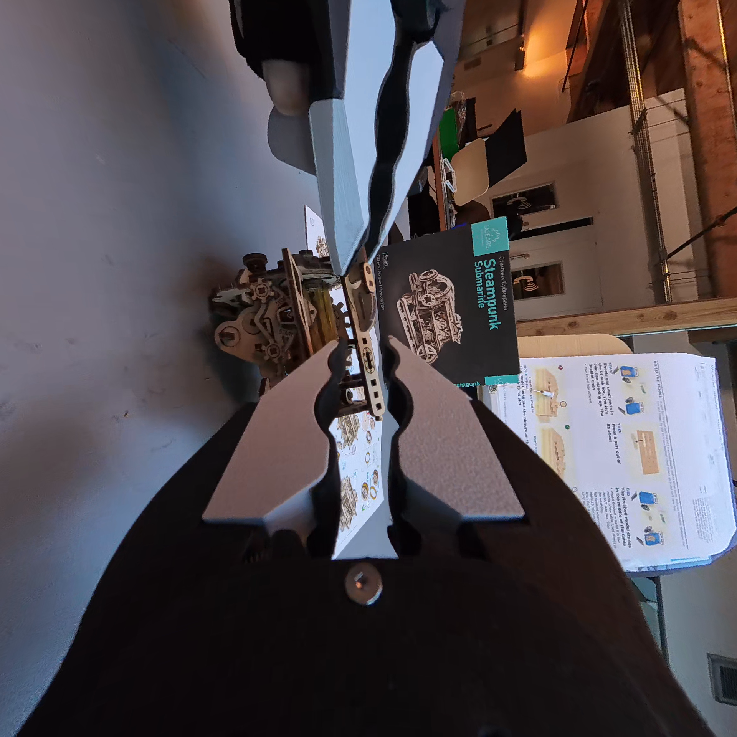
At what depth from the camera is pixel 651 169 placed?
11.814ft

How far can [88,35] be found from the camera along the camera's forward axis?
0.122 meters

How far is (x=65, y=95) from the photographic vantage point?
4.45 inches

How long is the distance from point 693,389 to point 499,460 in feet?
1.976

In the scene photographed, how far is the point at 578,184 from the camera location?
13.604 ft

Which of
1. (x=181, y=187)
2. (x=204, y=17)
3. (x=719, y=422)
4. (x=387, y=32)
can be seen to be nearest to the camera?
(x=387, y=32)

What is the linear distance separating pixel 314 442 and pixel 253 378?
0.124m

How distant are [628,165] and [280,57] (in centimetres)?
568.3

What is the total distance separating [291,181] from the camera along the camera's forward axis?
0.823ft

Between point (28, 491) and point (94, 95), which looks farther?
point (94, 95)

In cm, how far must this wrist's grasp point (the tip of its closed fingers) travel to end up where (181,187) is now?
12.1

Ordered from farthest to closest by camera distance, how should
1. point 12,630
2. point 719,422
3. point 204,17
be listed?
point 719,422 → point 204,17 → point 12,630

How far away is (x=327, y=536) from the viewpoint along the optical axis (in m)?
0.246

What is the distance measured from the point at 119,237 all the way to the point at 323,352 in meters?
0.097

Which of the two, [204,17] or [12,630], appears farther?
[204,17]

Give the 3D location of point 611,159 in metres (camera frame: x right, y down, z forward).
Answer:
(3.170, -2.725, 4.031)

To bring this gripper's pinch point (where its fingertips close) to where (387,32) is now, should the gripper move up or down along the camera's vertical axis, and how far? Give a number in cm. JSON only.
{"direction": "up", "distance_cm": 10.7}

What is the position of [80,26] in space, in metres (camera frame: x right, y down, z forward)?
(-0.111, -0.132, 0.119)

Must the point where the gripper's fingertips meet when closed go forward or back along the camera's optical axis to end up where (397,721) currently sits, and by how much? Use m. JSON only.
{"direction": "back", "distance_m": 0.115}

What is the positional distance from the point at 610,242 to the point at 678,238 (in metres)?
0.671

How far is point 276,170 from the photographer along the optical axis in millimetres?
233

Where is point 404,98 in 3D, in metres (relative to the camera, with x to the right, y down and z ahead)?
(0.015, -0.115, 0.131)

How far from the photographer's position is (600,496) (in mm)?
433

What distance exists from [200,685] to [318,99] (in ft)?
0.501

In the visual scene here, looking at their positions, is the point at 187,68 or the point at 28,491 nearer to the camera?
the point at 28,491

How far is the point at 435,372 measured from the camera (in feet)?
0.354

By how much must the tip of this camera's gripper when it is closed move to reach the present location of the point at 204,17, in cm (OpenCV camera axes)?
(-9.4, -19.0, 2.6)
